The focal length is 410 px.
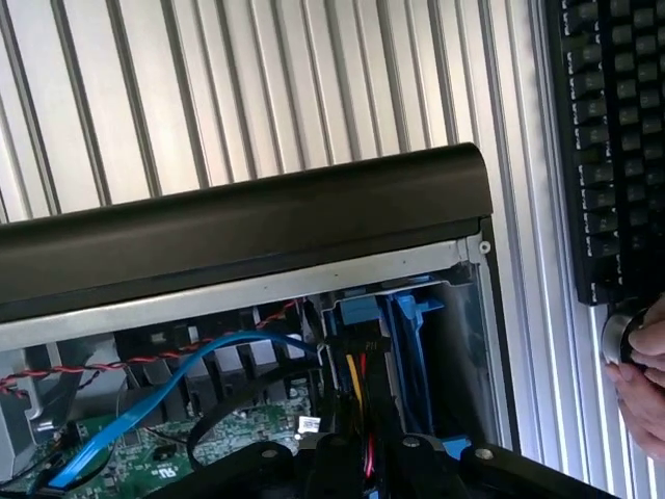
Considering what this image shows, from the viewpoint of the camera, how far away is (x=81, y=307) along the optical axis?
158 millimetres

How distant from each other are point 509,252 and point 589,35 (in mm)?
171

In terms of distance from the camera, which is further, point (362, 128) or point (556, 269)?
point (556, 269)

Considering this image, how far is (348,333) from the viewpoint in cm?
18.0

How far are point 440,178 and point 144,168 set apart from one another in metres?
0.250

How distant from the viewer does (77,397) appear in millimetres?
321

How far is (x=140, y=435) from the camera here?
318 mm

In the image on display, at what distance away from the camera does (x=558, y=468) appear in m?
0.372

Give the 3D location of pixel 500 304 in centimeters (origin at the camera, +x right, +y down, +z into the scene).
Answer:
(7.0, 2.1, 16.8)

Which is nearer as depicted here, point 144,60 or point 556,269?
point 144,60

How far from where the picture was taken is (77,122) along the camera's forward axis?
31.2cm

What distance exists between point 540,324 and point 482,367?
195mm

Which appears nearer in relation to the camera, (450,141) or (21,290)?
(21,290)

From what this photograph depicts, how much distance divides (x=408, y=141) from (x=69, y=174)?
10.59 inches

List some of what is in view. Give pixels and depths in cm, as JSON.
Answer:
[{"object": "keyboard", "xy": [612, 145], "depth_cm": 30.6}, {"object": "slatted table", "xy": [260, 94], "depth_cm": 31.8}]

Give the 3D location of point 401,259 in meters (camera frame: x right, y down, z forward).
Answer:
(0.028, 0.002, 0.163)

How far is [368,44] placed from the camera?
319mm

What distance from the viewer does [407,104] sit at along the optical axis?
0.326m
